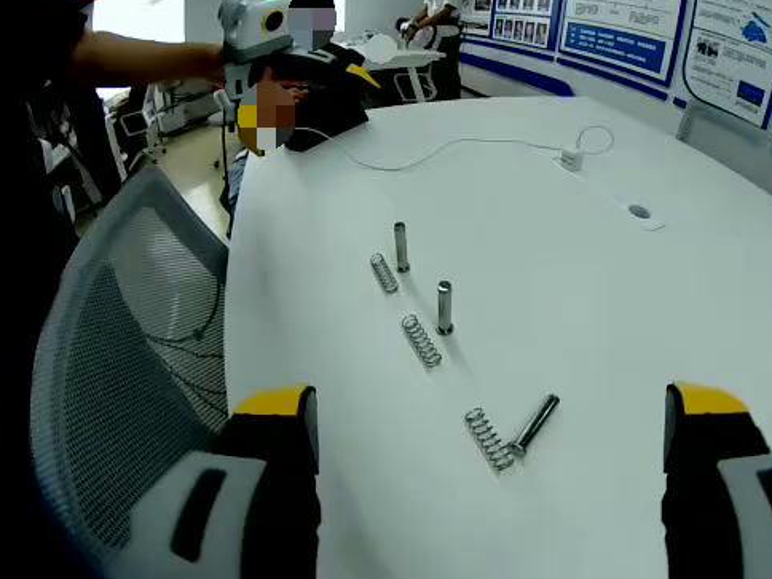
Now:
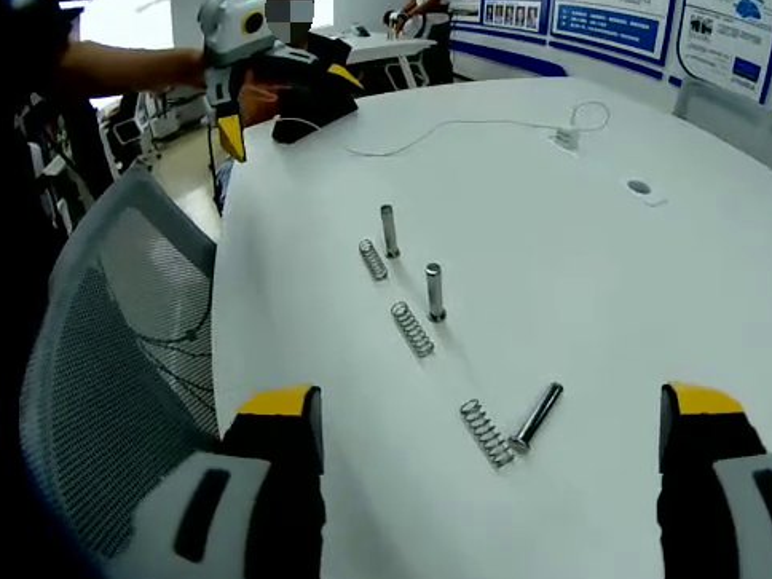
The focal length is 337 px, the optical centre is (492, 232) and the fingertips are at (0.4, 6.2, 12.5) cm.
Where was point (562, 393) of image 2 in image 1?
[558, 404]
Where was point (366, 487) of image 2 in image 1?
[372, 490]
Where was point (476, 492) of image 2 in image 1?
[476, 495]
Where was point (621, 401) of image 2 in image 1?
[614, 412]
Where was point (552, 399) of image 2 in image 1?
[549, 409]
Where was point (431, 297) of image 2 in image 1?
[441, 312]
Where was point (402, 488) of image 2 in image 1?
[407, 489]
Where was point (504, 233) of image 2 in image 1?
[509, 252]
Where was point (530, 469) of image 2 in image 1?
[527, 474]
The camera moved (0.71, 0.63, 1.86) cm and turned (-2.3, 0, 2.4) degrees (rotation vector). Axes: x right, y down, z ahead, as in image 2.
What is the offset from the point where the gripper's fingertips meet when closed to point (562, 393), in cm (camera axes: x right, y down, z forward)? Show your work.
Match in image 1: (558, 404)
Lens distortion: too large to triangulate
Depth ≈ 23.2 cm
Right of the camera ≈ 5.4 cm
Down from the camera ≈ 12.3 cm
Offset = (right, down, depth) - fingertips = (5.4, 12.3, 23.2) - (0.4, 6.2, 12.5) = (5.0, 6.1, 10.7) cm
Would closing now pinch that exact spot? no
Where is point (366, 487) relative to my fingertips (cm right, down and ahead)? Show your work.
Match in image 1: (372, 490)
Lens distortion: too large to triangulate
Depth ≈ 16.1 cm
Right of the camera ≈ -8.2 cm
Down from the camera ≈ 16.6 cm
Offset = (right, down, depth) - fingertips = (-8.2, 16.6, 16.1) - (0.4, 6.2, 12.5) = (-8.6, 10.4, 3.6) cm
Would closing now pinch that exact spot? no
